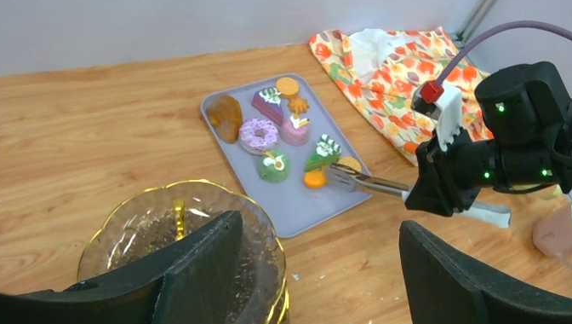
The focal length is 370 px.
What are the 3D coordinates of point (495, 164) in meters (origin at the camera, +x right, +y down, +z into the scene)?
(0.225, 0.003, 0.374)

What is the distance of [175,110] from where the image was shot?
0.680 m

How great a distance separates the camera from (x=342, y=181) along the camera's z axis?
0.619m

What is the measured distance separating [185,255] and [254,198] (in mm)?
515

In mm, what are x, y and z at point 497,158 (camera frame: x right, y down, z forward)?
(227, -4, 374)

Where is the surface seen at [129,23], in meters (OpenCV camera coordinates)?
(-0.261, -0.232, 0.653)

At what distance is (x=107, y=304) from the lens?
0.059 meters

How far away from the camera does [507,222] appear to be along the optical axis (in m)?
0.431

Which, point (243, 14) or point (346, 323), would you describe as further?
point (243, 14)

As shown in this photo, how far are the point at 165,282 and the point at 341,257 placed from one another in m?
0.533

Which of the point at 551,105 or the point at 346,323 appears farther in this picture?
the point at 346,323

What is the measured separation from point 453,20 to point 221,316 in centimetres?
102.8

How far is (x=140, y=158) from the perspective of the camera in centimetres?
62.0

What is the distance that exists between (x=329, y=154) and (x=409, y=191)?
171 millimetres

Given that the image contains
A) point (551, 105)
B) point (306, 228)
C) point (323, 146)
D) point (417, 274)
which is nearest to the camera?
point (417, 274)

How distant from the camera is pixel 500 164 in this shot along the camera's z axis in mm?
373

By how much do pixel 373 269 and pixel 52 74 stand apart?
0.640m

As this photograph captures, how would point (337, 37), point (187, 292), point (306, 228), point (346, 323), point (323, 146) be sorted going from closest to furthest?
point (187, 292)
point (346, 323)
point (306, 228)
point (323, 146)
point (337, 37)

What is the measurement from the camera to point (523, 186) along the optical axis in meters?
0.370

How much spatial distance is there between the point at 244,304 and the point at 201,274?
217 mm

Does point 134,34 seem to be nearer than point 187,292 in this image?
No

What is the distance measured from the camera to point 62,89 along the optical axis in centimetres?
66.4

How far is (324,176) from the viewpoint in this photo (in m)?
0.639
